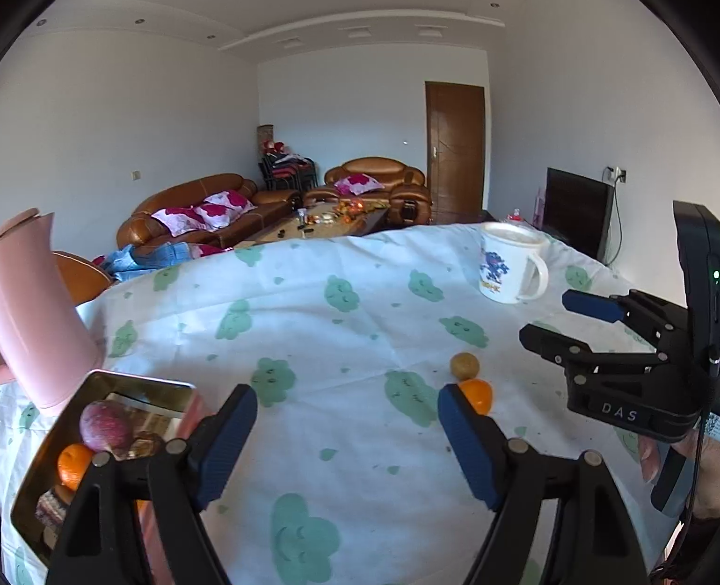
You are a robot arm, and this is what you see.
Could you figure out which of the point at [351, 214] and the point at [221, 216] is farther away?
The point at [221, 216]
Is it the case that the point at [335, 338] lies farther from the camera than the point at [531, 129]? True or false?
False
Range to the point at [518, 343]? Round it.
0.3 m
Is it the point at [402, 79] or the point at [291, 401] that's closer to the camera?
The point at [291, 401]
